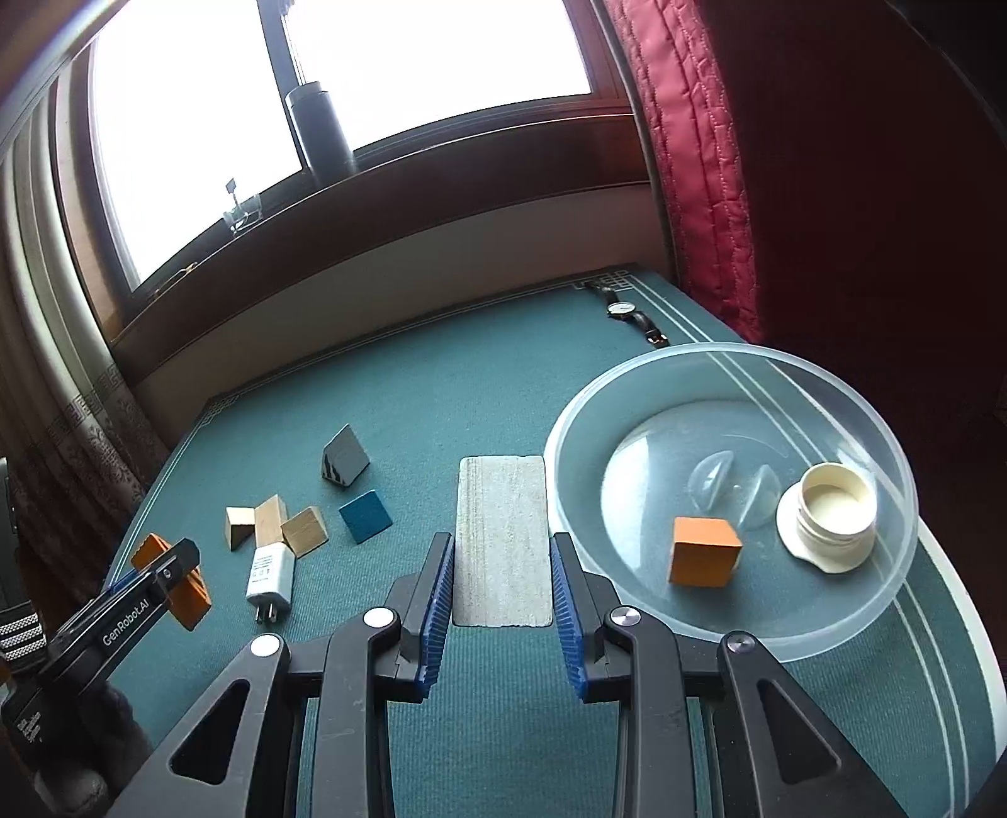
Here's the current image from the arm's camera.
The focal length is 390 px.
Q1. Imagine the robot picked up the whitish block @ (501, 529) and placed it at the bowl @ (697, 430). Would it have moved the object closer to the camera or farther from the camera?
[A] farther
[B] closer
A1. [A]

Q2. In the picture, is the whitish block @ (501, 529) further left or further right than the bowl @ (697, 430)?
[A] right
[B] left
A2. [B]

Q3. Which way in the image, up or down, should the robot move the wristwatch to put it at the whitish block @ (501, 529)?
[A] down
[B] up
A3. [A]

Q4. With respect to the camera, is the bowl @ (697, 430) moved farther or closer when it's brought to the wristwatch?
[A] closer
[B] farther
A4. [B]

